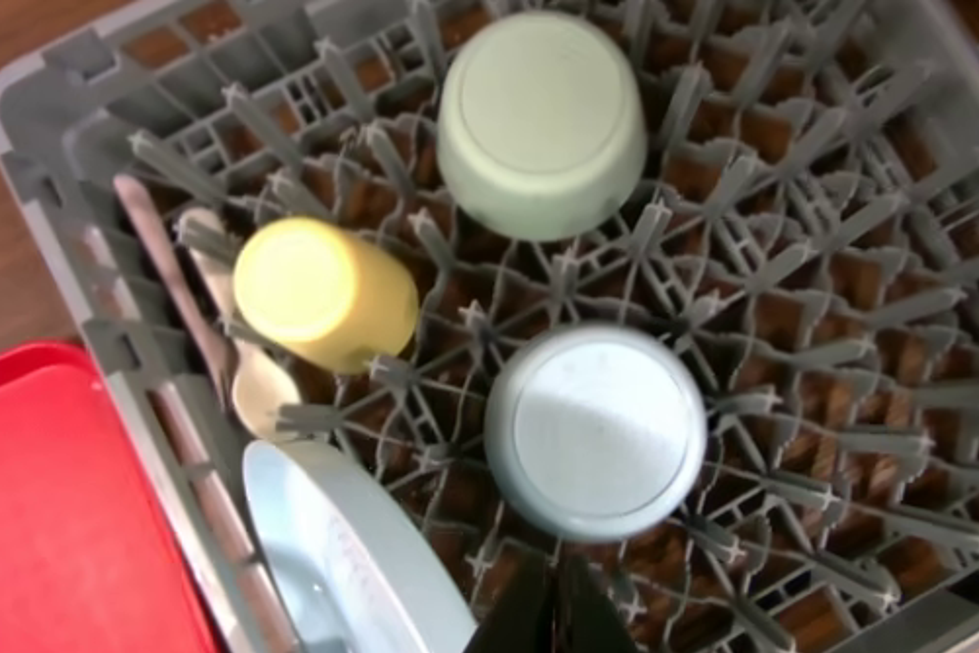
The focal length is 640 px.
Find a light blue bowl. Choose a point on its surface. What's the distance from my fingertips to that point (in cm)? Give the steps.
Where the fingertips would meet: at (549, 583), depth ≈ 9.5 cm
Light blue bowl: at (596, 431), depth ≈ 28.9 cm
Ahead = object depth − fingertip depth = 28.9 − 9.5 = 19.4 cm
Right of the fingertips ≈ 2.1 cm
Down from the fingertips ≈ 0.2 cm
Total distance = √(ahead² + right² + down²) = √(19.4² + 2.1² + 0.2²) = 19.5 cm
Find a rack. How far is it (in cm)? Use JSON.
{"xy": [870, 294], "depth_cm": 37.3}
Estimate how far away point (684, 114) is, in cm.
33.0
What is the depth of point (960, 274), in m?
0.361
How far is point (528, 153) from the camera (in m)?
0.304
